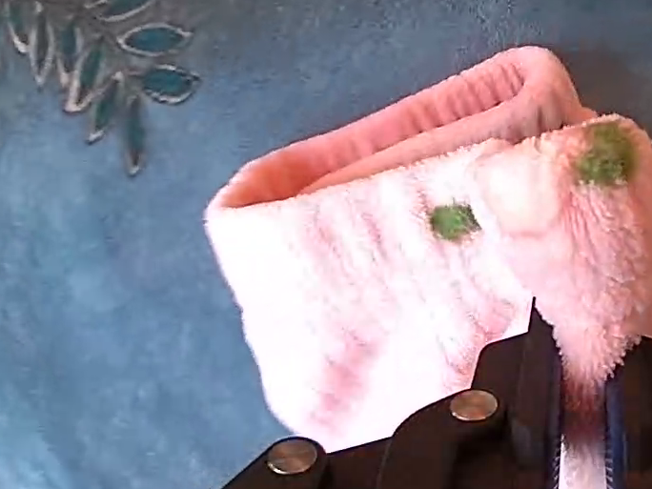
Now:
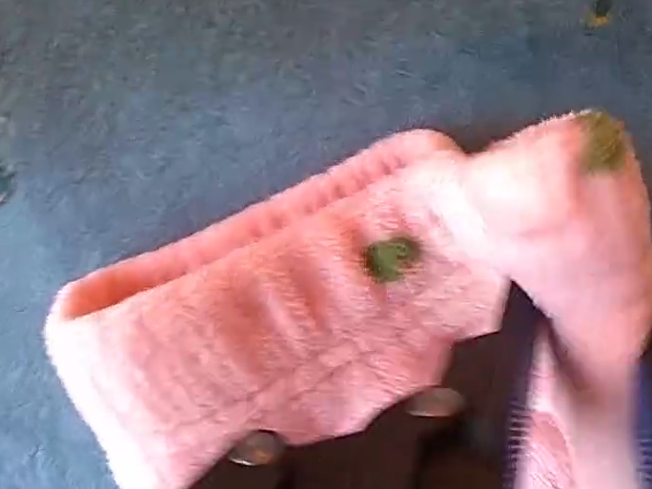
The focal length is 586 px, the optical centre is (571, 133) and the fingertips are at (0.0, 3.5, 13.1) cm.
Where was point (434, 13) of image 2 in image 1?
out of view
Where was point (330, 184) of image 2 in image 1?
[466, 85]
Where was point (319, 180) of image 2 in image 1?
[458, 80]
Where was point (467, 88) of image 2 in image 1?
[555, 18]
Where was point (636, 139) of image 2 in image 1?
out of view
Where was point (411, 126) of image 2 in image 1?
[518, 44]
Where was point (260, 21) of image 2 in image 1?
out of view
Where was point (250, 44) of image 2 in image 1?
out of view
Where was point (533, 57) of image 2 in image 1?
out of view
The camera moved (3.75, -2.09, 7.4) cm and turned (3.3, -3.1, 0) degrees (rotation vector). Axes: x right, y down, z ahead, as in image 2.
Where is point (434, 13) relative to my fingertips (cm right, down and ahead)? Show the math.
Same point in image 1: out of view, so can't triangulate
Depth: about 16.8 cm
Right of the camera: about -4.1 cm
Down from the camera: about -3.6 cm
From the fingertips = (right, down, depth) - fingertips = (-4.1, -3.6, 16.8) - (0.0, 3.5, 13.1) = (-4.1, -7.1, 3.7) cm
Would closing now pinch that exact spot? no
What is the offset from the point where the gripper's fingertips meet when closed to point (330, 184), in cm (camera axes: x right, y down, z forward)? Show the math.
Same point in image 1: (466, 85)
Lens distortion: too large to triangulate
Depth: about 15.1 cm
Right of the camera: about -6.6 cm
Down from the camera: about 1.4 cm
From the fingertips = (right, down, depth) - fingertips = (-6.6, 1.4, 15.1) - (0.0, 3.5, 13.1) = (-6.6, -2.1, 2.0) cm
Would closing now pinch that exact spot? no
